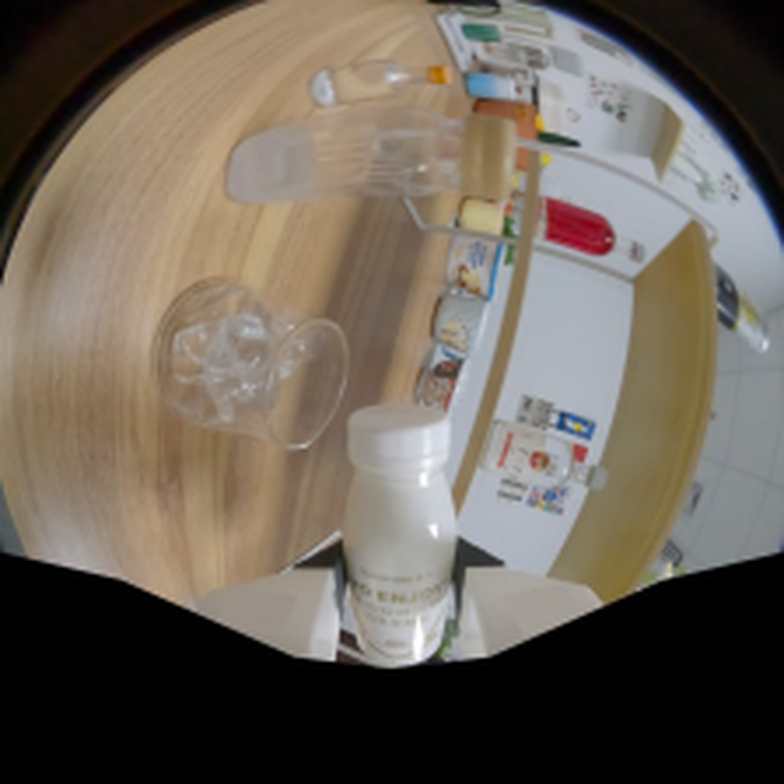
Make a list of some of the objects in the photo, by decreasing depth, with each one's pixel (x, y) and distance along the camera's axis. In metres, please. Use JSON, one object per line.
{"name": "clear plastic bottle", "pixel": [533, 456], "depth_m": 0.184}
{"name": "red bottle", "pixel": [589, 232], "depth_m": 0.168}
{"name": "clear glass cup", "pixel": [222, 358], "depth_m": 0.115}
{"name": "clear plastic bottle", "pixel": [365, 148], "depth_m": 0.087}

